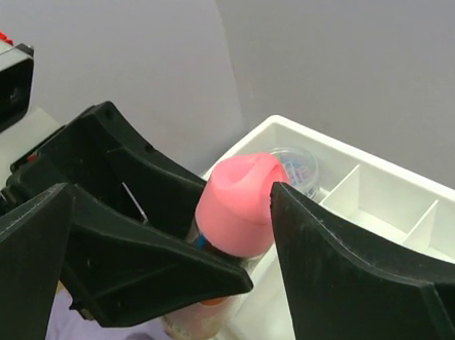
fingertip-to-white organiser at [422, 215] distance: 9.8 inches
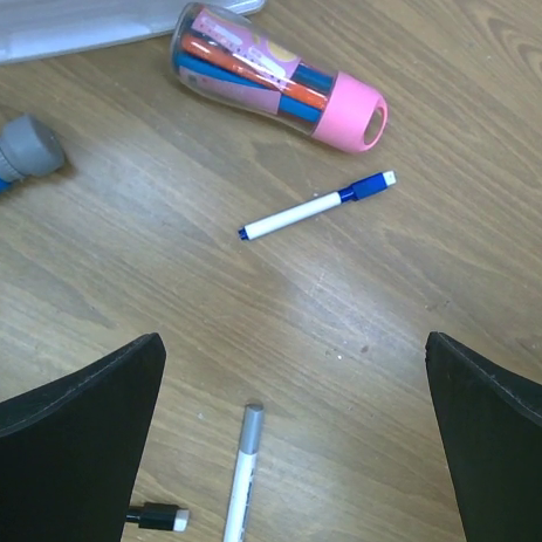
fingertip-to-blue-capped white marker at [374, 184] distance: 7.4 inches
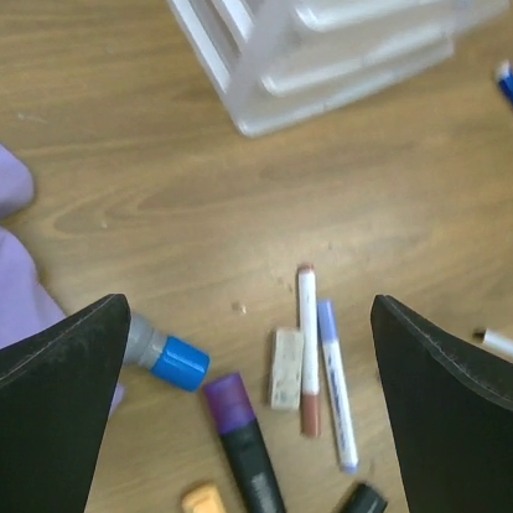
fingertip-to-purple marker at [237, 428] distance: 7.7 inches
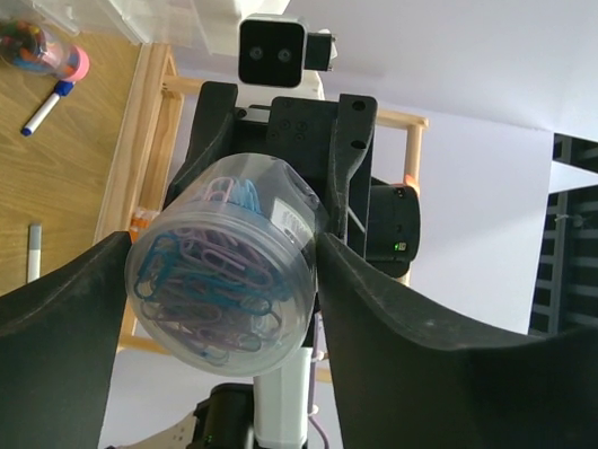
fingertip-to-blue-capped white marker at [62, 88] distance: 17.4 inches
